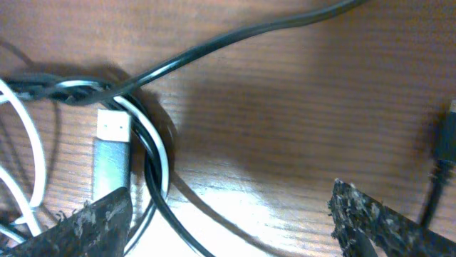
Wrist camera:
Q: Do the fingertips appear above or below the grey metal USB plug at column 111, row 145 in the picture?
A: below
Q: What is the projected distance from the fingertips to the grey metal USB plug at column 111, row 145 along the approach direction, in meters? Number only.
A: 0.024
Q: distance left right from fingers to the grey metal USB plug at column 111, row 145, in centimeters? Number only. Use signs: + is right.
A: -5.5
